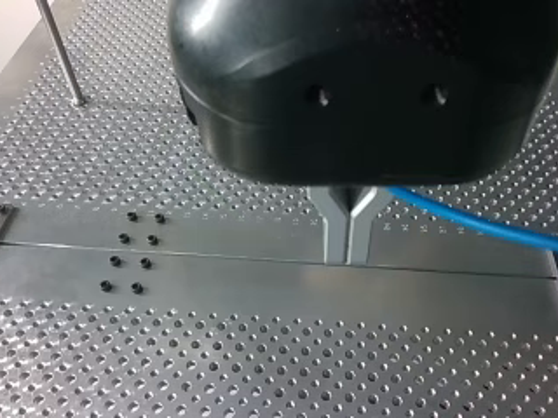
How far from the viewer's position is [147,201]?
1.976 feet

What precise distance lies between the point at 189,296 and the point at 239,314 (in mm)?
54

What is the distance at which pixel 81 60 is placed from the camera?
2.592 feet

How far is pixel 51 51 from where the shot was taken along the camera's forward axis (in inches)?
31.69

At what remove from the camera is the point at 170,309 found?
0.508 meters

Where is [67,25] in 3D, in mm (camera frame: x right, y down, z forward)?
(-328, -285, 855)

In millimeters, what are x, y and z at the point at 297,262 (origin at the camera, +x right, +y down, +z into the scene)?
(19, 55, 541)

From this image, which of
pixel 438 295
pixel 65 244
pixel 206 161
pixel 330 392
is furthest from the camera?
pixel 206 161

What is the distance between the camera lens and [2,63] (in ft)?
5.997

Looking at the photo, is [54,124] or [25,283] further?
[54,124]

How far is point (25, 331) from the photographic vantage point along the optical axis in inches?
19.48

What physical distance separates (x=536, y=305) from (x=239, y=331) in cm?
28.6

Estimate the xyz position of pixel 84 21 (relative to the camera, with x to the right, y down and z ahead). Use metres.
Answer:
(-0.304, -0.294, 0.862)

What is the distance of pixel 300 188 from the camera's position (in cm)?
61.1

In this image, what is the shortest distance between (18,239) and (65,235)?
47mm

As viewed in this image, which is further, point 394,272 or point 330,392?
point 394,272

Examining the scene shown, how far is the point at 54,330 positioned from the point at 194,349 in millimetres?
131

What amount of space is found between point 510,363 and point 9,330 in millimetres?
454

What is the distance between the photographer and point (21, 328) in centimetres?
49.8

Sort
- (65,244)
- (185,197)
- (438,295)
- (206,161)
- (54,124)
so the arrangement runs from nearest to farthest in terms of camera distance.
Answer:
(438,295) → (65,244) → (185,197) → (206,161) → (54,124)

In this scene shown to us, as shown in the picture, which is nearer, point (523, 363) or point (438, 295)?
point (523, 363)

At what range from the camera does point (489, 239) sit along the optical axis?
1.821ft

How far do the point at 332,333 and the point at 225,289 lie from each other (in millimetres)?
113
